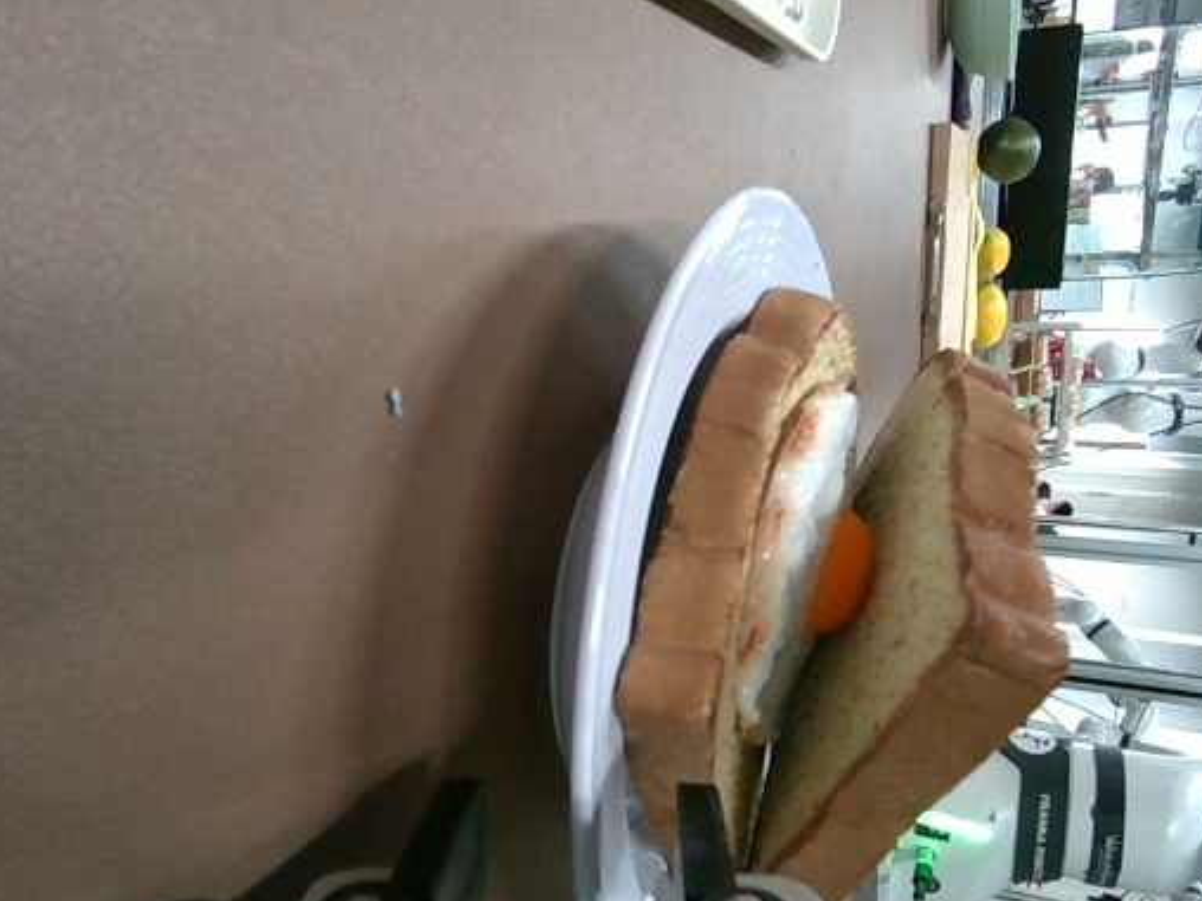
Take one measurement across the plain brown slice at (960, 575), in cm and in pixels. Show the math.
Physical size ≈ 11.2 cm
Opposite edges: (869, 872), (1013, 406)
Size in the image = √((1013 - 869)² + (872 - 406)²) = 488 px
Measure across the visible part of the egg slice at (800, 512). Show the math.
Physical size ≈ 8.6 cm
Opposite edges: (750, 741), (828, 387)
Size in the image = √((828 - 750)² + (741 - 387)²) = 362 px
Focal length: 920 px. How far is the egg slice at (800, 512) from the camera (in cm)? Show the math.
Distance = focal length · physical size / size in the image = 920 · 8.6 / 362 = 21.9 cm
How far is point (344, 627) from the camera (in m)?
0.143
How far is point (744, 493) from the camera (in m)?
0.190
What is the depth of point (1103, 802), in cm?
69.6
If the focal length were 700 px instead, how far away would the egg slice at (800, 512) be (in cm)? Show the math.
Distance = focal length · physical size / size in the image = 700 · 8.6 / 362 = 16.6 cm
